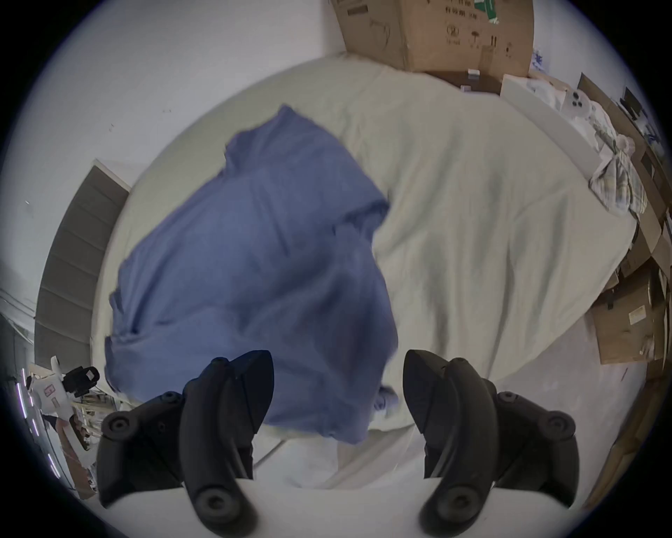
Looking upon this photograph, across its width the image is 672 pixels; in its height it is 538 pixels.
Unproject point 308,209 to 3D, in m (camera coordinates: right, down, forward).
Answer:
(-0.030, -0.066, 0.209)

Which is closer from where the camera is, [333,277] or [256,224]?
[333,277]

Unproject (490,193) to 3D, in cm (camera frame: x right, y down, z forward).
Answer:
(17.1, -8.4, 16.5)

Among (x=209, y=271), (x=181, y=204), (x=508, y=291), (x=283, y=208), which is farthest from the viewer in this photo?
(x=181, y=204)

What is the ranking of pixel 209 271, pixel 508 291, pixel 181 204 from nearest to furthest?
pixel 508 291
pixel 209 271
pixel 181 204

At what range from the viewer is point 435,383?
0.07 meters

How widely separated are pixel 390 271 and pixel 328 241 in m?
0.07

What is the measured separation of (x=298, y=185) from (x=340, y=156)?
6.6cm

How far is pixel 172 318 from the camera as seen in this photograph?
234 mm

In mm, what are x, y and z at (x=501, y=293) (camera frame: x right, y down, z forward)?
(143, 21, 133)

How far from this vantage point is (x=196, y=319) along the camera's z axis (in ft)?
0.72

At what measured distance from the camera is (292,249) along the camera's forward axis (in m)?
0.20

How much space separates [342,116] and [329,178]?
163 millimetres

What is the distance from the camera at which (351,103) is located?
0.931ft

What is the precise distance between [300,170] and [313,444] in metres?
0.31

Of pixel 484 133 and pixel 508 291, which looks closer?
pixel 508 291

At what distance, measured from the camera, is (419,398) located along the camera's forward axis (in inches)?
3.29

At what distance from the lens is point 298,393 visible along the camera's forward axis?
0.15m

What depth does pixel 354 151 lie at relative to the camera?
23.0 cm

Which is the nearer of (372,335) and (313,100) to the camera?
(372,335)

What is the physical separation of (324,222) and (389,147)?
13.6 cm

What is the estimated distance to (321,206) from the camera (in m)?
0.21

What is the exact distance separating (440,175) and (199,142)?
662 mm
